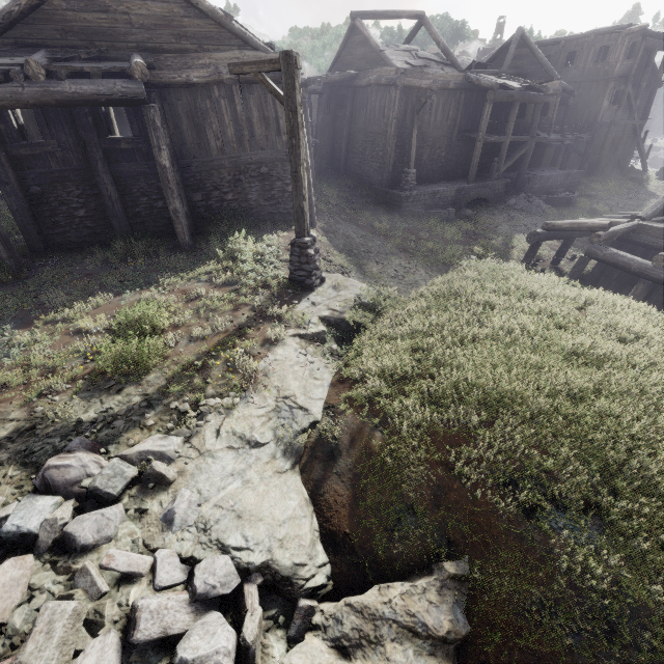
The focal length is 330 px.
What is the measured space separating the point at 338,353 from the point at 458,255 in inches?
456

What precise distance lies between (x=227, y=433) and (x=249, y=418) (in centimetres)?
38

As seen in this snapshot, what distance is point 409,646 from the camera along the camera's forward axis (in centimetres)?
324

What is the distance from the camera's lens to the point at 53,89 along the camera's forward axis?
812cm

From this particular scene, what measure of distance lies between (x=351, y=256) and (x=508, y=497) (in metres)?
12.8

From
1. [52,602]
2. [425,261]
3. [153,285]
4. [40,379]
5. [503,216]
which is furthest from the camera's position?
[503,216]

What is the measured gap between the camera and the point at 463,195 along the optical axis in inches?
829

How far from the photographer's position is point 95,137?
10.3 m

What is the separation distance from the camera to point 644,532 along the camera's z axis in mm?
3471

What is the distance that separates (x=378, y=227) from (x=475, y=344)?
13891 mm

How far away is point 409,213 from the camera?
19859mm

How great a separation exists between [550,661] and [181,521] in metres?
3.99

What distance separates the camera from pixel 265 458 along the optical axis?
4699 millimetres

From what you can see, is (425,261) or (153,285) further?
(425,261)

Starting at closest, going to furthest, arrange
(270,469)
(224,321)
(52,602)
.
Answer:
(52,602), (270,469), (224,321)

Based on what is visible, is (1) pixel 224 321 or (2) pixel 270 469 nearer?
(2) pixel 270 469

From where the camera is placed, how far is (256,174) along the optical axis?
12766 millimetres

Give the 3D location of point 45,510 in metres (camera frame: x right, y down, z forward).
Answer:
(-3.20, 2.00, 3.71)

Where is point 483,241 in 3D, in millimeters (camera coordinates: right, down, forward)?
(8355, -4990, 18250)

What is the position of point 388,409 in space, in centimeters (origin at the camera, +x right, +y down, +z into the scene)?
(86, 118, 505)

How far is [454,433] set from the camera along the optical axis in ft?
14.9

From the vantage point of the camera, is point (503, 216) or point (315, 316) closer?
point (315, 316)

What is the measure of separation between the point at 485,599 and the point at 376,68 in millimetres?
24457
